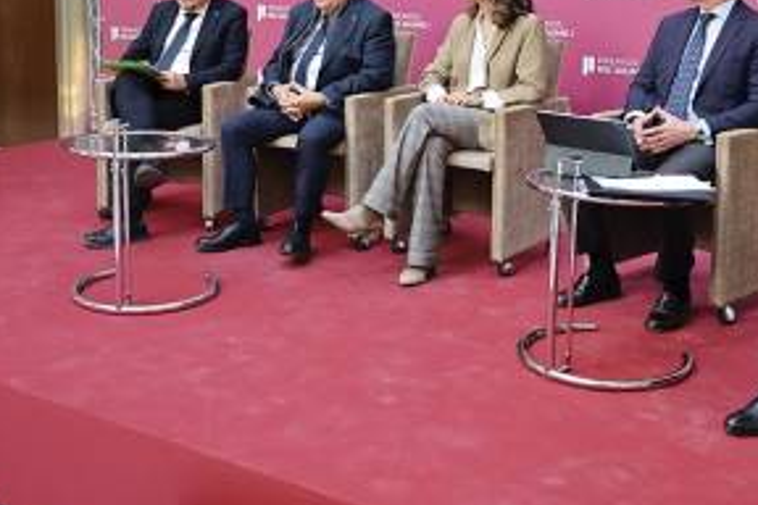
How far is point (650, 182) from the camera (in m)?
2.591
